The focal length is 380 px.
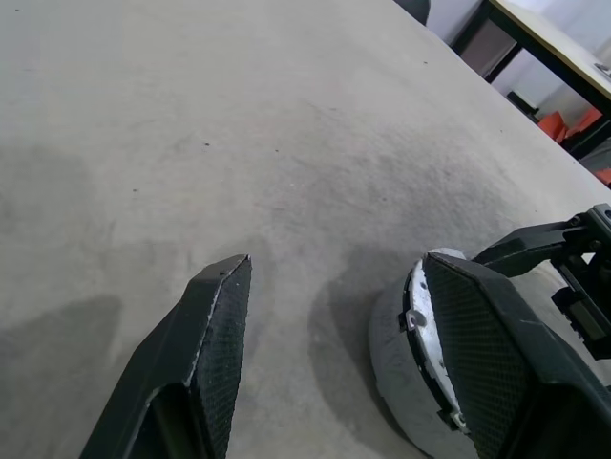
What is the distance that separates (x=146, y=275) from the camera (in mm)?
132

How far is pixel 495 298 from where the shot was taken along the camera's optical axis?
0.074m

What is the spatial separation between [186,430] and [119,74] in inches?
7.31

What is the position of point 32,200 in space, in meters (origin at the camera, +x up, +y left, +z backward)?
(0.010, 0.095, -0.130)

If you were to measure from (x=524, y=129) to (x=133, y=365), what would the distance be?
57.7 cm

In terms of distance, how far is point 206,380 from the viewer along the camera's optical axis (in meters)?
0.067

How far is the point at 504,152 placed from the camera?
406 mm

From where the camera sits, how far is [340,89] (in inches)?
11.92

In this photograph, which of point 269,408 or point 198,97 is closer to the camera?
point 269,408

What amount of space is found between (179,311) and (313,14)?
393 millimetres

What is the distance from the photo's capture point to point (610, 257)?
6.94 inches

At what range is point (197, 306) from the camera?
0.075 metres

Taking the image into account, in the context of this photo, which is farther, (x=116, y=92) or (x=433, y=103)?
(x=433, y=103)

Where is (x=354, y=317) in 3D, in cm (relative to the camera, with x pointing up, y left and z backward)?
(-3.8, -2.1, -16.4)

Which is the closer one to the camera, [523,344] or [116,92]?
[523,344]

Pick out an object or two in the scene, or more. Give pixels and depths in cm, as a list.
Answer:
- round grey motor housing (393, 378): 13.7 cm

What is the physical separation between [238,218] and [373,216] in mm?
85

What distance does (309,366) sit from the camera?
0.459ft
